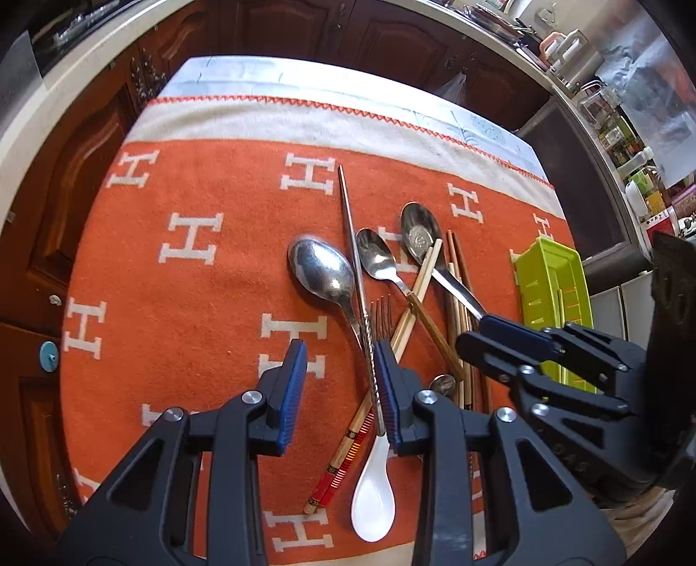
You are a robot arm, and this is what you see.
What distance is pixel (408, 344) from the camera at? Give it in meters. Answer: 0.200
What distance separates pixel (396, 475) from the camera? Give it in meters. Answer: 0.162
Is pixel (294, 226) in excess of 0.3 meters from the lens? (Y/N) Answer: N.
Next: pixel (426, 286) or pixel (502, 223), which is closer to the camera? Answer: pixel (426, 286)
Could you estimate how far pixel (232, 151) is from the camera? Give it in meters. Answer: 0.215
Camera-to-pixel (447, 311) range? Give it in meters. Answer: 0.217
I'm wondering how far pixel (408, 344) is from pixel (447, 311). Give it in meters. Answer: 0.049
